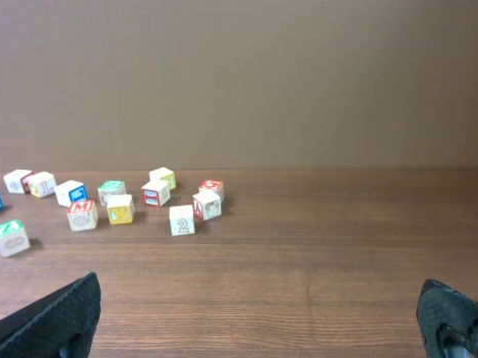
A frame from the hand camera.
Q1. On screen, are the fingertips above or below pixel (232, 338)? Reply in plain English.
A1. In the picture, the fingertips are above pixel (232, 338).

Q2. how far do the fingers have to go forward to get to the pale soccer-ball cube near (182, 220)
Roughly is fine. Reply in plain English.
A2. Looking down the gripper's axis, the fingertips are behind the pale soccer-ball cube near (182, 220) by 295 mm.

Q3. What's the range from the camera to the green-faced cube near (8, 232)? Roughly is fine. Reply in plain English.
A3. The z-distance from the camera to the green-faced cube near (8, 232) is 394 mm.

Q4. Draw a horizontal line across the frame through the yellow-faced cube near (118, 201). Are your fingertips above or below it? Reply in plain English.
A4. In the frame, the fingertips are below the yellow-faced cube near (118, 201).

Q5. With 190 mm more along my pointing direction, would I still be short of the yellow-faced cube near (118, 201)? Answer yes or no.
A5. yes

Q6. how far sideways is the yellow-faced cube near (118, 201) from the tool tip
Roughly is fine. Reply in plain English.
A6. The lateral move that lines the hand up with the yellow-faced cube near (118, 201) is 200 mm to the left.

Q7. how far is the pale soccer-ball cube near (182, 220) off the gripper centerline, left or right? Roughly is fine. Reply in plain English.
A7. The side offset from the fingertips to the pale soccer-ball cube near (182, 220) works out to 102 mm to the left.

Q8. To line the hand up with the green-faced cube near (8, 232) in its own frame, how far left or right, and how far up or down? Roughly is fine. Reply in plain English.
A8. The alignment correction needed for the green-faced cube near (8, 232) in gripper coordinates is 304 mm to the left and 157 mm down.

